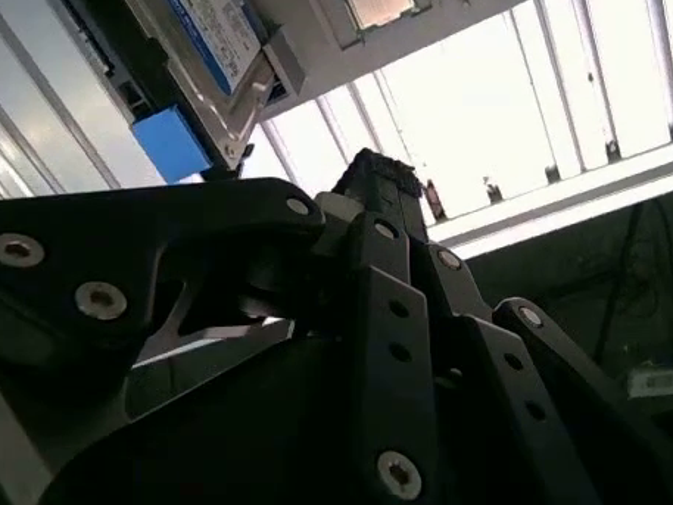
1. distance from camera to the disk located at 174,3? Answer in a sentence.
Along the camera's viewing axis, the disk located at 174,3 is 22.1 centimetres out.
2. Estimate the real-world distance between the surface at 572,371 and the disk located at 174,3. Answer in a sentence.
The straight-line distance between the surface at 572,371 and the disk located at 174,3 is 19.4 centimetres.
3. Compared with the surface at 489,228, is the surface at 572,371 farther from the camera?
nope
4. Between the surface at 3,405 and the surface at 489,228, how far is it? Answer in a sentence.
A straight line from the surface at 489,228 to the surface at 3,405 would be 37.4 centimetres long.
5. I'd like the distance from the camera to the surface at 589,267. Answer in a sentence.
The surface at 589,267 appears at a camera distance of 140.3 centimetres.
